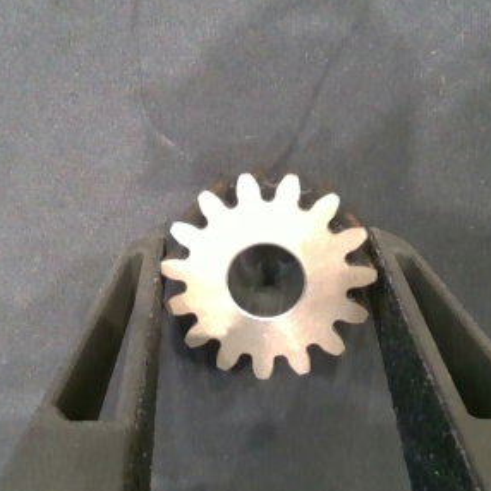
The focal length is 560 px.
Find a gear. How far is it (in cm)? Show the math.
Location: (266, 227)
Edge pixels: (248, 352), (293, 176)
Size in the image = sqrt((293 - 248)^2 + (352 - 176)^2) = 182 px
True size: about 3.8 cm
Depth = focal length * true size / size in the image = 560 * 3.8 / 182 = 11.7 cm
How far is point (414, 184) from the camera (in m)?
0.122
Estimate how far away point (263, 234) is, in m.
0.113
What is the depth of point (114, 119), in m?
0.127
